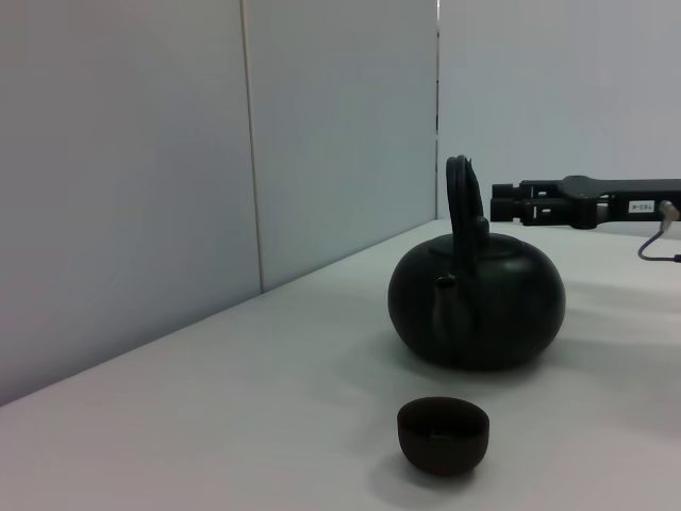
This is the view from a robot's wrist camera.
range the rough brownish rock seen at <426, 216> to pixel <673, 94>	No rough brownish rock visible.
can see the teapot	True.
